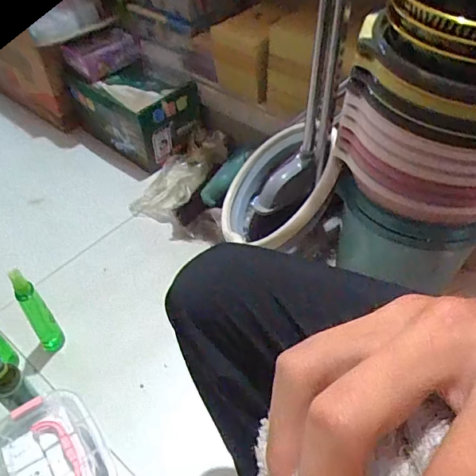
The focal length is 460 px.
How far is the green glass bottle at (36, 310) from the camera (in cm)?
80.0
